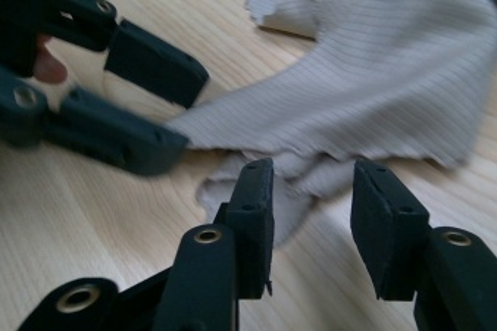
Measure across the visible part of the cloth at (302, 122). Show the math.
Actual span ~ 12.7 cm
Edge pixels: (171, 122), (480, 122)
Span in pixels = 480 - 171 = 309 px
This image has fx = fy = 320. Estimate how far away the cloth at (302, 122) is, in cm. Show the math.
Depth = focal length * actual span / span in pixels = 320 * 12.7 / 309 = 13.2 cm
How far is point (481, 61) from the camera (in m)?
0.121
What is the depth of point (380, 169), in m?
0.086
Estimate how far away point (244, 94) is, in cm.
14.4
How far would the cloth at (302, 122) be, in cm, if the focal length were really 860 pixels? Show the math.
Depth = focal length * actual span / span in pixels = 860 * 12.7 / 309 = 35.3 cm
